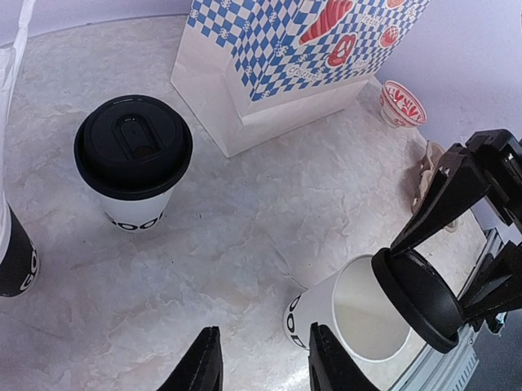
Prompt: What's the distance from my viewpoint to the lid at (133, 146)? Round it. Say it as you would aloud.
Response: Eighteen centimetres.

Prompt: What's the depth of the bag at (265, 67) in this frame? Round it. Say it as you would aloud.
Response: Twenty-four centimetres.

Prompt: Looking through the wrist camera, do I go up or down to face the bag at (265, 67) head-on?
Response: Up.

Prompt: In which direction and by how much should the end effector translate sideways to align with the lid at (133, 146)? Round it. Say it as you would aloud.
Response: Left nine centimetres.

